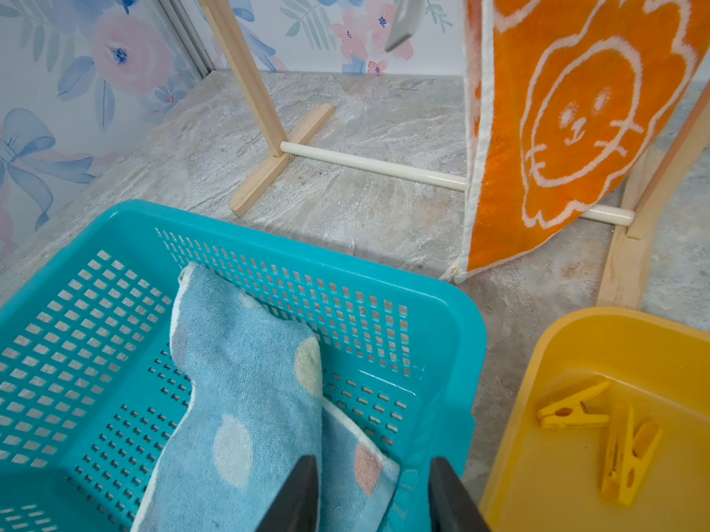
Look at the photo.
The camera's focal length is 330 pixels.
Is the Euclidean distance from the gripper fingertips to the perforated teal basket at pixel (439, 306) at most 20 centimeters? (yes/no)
Yes
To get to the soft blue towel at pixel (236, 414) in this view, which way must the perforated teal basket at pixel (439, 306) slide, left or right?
Left
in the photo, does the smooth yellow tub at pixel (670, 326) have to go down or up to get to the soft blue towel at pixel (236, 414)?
Down
